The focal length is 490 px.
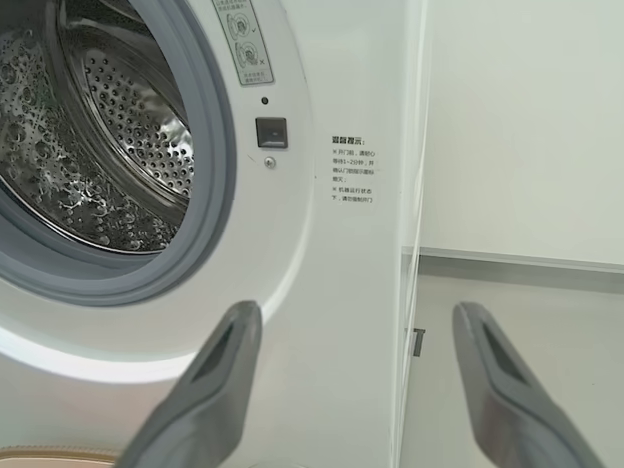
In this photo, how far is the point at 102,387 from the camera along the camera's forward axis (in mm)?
485

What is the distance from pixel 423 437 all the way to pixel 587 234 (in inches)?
21.48

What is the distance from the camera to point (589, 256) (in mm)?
950

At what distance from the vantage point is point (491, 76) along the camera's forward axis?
0.877m

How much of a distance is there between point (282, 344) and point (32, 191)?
34.9cm

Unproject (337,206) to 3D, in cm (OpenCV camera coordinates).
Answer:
(1.8, -1.9, 35.4)

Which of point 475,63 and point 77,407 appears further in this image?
point 475,63

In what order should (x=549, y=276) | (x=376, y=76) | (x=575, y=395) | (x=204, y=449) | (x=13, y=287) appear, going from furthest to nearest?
1. (x=549, y=276)
2. (x=575, y=395)
3. (x=13, y=287)
4. (x=376, y=76)
5. (x=204, y=449)

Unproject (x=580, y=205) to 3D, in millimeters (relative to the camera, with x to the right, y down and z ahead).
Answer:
(510, -56, 917)

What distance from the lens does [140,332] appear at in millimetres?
471

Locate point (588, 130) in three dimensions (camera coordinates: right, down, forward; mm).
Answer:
(487, -183, 866)

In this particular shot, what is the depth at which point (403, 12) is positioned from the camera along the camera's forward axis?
0.305m

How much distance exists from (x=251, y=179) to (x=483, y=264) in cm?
88.3

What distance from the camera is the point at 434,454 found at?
638 mm

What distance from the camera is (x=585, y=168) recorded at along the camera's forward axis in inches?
35.10

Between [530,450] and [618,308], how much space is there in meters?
1.052

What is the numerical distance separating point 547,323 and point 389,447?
60.4 centimetres

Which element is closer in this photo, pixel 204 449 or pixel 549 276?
pixel 204 449

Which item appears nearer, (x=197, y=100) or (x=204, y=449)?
(x=204, y=449)

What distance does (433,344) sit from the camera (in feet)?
2.859

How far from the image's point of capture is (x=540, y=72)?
854mm

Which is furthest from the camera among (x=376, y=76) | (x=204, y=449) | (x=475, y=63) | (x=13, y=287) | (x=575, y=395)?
(x=475, y=63)

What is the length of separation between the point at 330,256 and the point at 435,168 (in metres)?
0.645
